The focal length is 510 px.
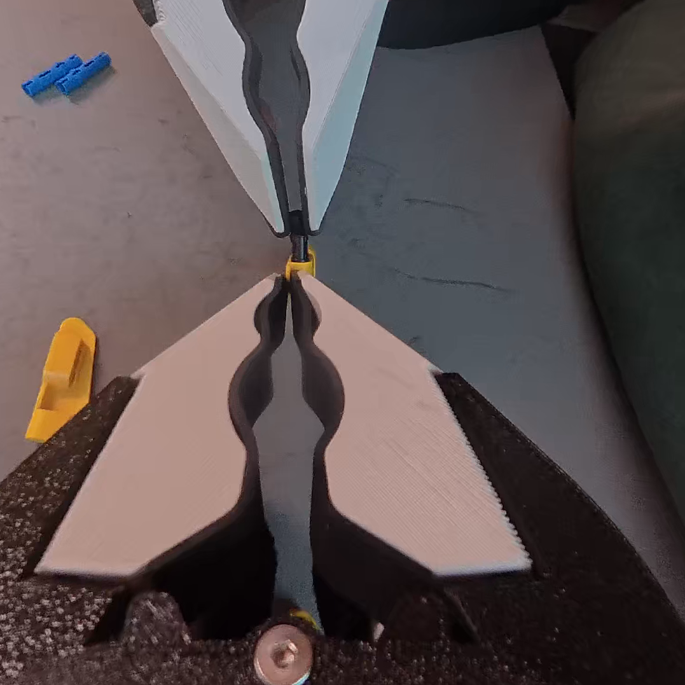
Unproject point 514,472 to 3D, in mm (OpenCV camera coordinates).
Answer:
(25, 20, 81)

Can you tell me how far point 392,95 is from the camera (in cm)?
23.7

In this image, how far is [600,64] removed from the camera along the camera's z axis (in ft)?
0.861

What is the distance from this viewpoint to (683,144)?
205 millimetres

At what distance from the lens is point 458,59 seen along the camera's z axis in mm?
262

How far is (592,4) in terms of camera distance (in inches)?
66.18

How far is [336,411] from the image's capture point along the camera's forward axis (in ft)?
0.335

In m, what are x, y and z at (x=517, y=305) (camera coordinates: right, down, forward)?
(0.070, -0.015, 0.218)

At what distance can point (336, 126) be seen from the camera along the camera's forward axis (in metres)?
0.139

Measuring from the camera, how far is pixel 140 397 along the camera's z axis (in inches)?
3.49

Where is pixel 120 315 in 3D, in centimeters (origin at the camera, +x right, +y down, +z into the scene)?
(-7.2, -0.9, 15.8)

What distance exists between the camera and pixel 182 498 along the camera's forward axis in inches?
2.82
